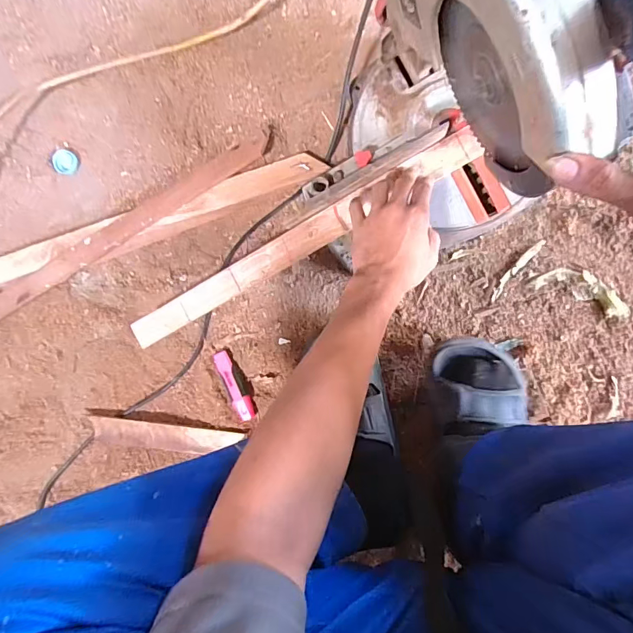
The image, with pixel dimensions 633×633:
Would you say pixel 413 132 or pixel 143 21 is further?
pixel 143 21

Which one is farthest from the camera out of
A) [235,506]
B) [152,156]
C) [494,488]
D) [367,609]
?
[152,156]

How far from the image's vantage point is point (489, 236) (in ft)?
1.762

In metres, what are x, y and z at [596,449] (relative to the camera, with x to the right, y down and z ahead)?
(0.185, 0.087, 0.275)

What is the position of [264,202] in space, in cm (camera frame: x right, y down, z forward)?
(-7.2, -15.8, 57.8)

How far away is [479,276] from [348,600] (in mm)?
393

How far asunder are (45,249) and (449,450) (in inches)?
23.93

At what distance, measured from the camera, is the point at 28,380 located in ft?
2.148

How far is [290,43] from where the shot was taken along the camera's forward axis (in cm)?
56.4

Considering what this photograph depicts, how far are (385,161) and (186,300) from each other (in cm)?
30.6

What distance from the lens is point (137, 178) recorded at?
595mm

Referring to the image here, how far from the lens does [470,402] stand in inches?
18.80

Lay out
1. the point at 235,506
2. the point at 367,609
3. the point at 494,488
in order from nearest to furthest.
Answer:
1. the point at 235,506
2. the point at 367,609
3. the point at 494,488

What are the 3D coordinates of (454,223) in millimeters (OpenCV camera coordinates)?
(167, -112, 502)

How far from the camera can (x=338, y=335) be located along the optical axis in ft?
1.115

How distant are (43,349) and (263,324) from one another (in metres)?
0.349

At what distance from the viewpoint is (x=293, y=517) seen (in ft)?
0.837

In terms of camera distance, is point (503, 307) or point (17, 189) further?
point (17, 189)

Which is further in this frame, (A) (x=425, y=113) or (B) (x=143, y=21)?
(B) (x=143, y=21)

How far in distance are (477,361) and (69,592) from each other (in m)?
0.428

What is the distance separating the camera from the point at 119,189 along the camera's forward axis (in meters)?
0.597

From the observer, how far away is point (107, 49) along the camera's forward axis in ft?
1.901

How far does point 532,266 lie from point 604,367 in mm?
150
